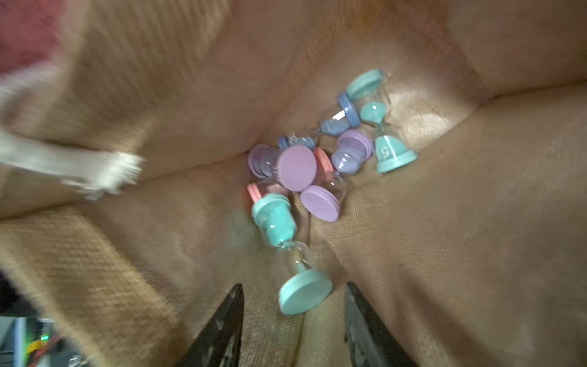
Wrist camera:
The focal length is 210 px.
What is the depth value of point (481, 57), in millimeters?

Roughly 151 millimeters from the viewpoint.

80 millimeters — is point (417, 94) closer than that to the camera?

Nope.

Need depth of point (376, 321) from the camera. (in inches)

2.8 inches.

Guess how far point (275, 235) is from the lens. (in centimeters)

Approximately 20.3 centimeters.

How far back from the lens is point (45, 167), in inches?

2.6 inches from the camera.

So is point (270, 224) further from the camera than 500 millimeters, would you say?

Nope.

